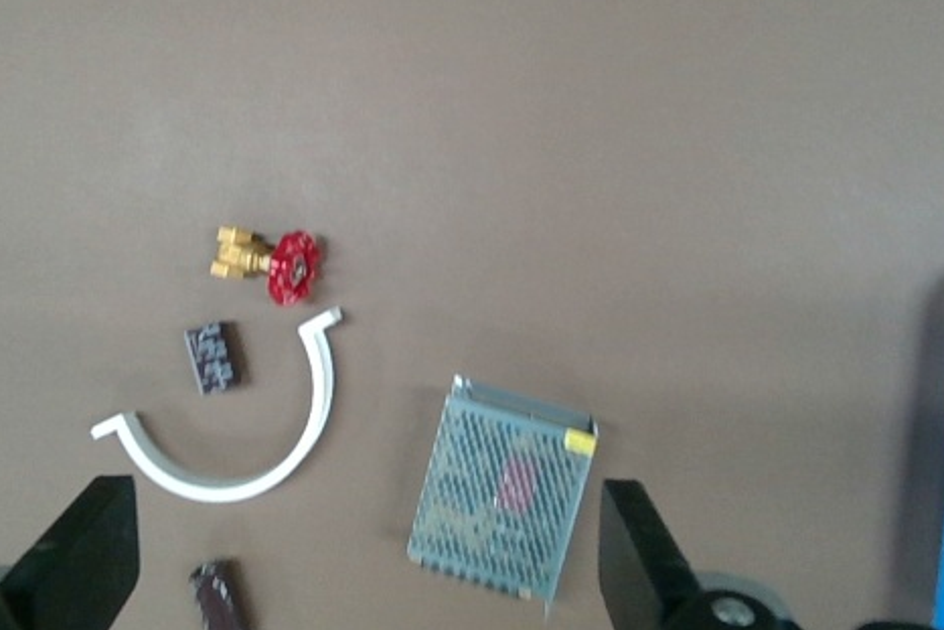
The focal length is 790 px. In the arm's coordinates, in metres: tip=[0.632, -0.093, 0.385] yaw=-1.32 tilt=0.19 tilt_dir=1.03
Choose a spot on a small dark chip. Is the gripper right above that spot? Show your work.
Small dark chip: at (211, 580)
Going straight down, the gripper lands at: (479, 339)
Error right in the picture ≈ -0.191 m
Error up in the picture ≈ -0.168 m
Picture right, in the arm's axes = (cos(yaw), sin(yaw)) = (cos(-1.32), sin(-1.32)) = (0.248, -0.969)
Picture up, in the arm's axes = (-sin(yaw), cos(yaw)) = (0.969, 0.248)
Move = error right × picture right + error up × picture up = -0.191 × (0.248, -0.969) + (-0.168) × (0.969, 0.248) = (-0.210, 0.143) m
Target = tip + move = (0.632, -0.093) + (-0.210, 0.143) = (0.422, 0.050) m
Distance to move = √((-0.210)² + 0.143²) = 0.254 m
Lined up (within 0.02 m)? 0.254 ≥ 0.02, so no
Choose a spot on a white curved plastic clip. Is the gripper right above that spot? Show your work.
White curved plastic clip: at (197, 489)
Going straight down, the gripper lands at: (479, 339)
Error right in the picture ≈ -0.200 m
Error up in the picture ≈ -0.104 m
Picture right, in the arm's axes = (cos(yaw), sin(yaw)) = (cos(-1.32), sin(-1.32)) = (0.248, -0.969)
Picture up, in the arm's axes = (-sin(yaw), cos(yaw)) = (0.969, 0.248)
Move = error right × picture right + error up × picture up = -0.200 × (0.248, -0.969) + (-0.104) × (0.969, 0.248) = (-0.150, 0.168) m
Target = tip + move = (0.632, -0.093) + (-0.150, 0.168) = (0.482, 0.075) m
Distance to move = √((-0.150)² + 0.168²) = 0.225 m
Lined up (within 0.02 m)? 0.225 ≥ 0.02, so no
